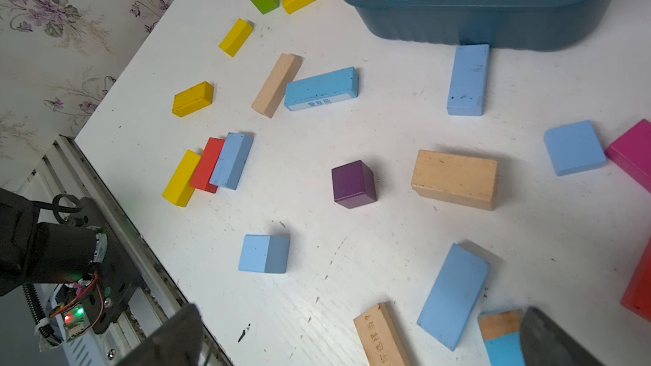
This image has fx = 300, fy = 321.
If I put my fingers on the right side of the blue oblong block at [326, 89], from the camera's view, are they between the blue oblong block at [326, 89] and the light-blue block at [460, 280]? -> yes
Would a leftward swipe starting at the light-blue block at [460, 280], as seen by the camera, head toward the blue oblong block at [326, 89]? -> yes
